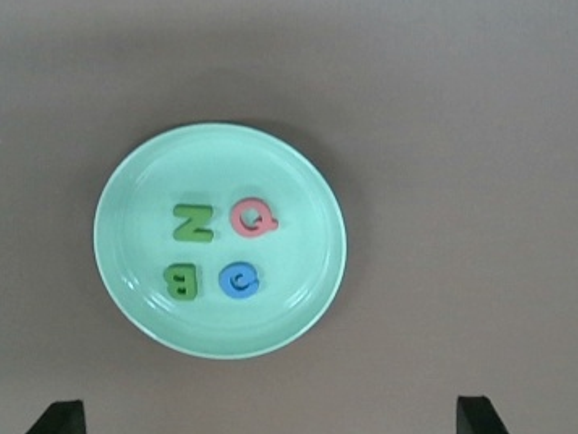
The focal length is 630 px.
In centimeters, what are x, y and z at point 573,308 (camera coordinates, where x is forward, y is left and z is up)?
(52.6, -24.2, -7.7)

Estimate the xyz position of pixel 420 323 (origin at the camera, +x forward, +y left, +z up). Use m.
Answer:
(0.537, -0.112, -0.090)

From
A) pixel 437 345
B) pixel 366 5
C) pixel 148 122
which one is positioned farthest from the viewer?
pixel 437 345

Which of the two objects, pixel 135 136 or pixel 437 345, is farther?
pixel 437 345

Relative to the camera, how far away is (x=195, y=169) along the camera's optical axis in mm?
498

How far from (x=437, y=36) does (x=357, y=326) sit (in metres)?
0.25

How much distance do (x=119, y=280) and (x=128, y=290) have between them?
12 millimetres

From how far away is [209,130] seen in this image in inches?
18.55

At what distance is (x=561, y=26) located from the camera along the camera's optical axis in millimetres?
449

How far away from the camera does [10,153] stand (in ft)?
1.66

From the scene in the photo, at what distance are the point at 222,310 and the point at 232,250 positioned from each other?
0.182ft

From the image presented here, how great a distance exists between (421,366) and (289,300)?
13.3cm

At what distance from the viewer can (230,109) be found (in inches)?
19.06

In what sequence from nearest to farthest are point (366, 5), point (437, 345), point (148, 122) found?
point (366, 5) → point (148, 122) → point (437, 345)

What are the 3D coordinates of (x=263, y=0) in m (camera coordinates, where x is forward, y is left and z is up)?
(0.455, 0.019, 0.160)

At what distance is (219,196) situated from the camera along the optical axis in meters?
0.51

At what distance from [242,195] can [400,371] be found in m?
0.21

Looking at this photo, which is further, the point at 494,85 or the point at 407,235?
the point at 407,235

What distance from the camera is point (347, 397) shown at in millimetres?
565

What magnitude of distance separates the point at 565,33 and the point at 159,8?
0.995ft

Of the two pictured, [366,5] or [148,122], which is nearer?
[366,5]

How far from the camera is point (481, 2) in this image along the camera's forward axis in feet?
1.46

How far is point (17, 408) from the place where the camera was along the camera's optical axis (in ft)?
1.93
